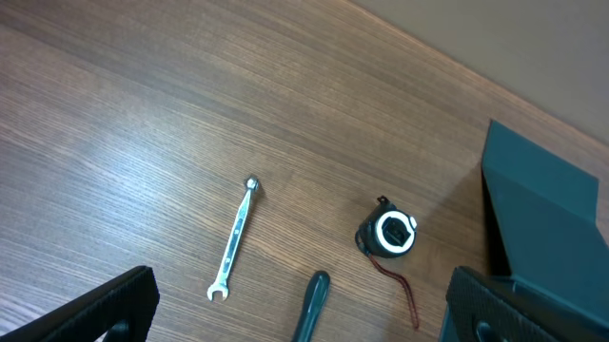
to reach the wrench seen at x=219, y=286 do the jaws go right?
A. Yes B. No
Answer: B. No
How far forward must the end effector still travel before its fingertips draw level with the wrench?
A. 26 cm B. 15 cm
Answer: B. 15 cm
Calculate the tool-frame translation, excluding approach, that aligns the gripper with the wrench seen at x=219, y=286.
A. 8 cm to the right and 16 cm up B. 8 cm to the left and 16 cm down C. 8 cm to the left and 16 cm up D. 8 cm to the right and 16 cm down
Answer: B. 8 cm to the left and 16 cm down
